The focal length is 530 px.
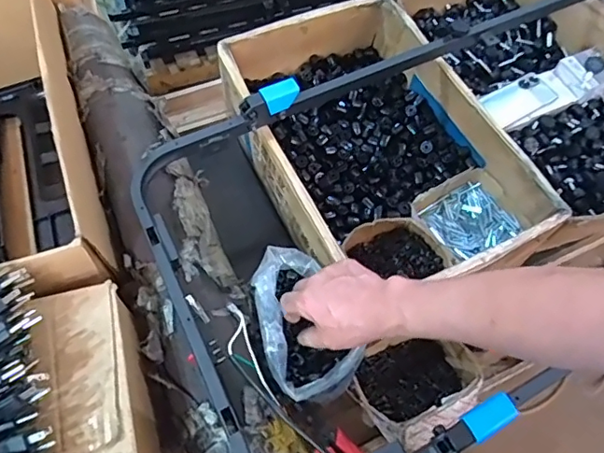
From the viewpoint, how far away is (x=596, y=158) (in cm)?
93.2

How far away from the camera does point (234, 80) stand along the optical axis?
2.734 feet

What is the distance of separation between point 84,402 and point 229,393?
0.489ft

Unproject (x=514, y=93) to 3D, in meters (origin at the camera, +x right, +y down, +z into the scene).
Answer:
(0.402, -0.251, 0.984)

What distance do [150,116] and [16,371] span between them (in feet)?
1.353

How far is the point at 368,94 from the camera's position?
985 mm

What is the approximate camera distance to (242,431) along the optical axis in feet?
1.909

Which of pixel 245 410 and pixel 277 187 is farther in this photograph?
pixel 277 187

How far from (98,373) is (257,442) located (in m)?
0.183

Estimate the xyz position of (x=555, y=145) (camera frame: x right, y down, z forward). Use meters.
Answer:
(0.455, -0.147, 0.942)

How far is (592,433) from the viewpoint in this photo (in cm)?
123.5

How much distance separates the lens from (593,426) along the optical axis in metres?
1.231

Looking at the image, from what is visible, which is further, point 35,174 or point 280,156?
point 35,174

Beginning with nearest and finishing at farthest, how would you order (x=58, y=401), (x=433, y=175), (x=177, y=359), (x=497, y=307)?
(x=497, y=307) < (x=58, y=401) < (x=177, y=359) < (x=433, y=175)

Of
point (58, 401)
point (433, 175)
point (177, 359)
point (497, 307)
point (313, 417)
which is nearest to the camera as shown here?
point (497, 307)

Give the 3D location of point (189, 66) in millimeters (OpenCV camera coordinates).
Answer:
(-399, -570, 1843)

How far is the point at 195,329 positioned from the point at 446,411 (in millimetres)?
364

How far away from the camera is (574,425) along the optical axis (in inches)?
49.40

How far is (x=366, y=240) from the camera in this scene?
847mm

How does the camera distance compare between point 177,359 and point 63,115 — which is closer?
point 177,359

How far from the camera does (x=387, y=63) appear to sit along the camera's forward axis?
0.952 m

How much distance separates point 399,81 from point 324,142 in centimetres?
21.6

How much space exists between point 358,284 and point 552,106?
0.595 m
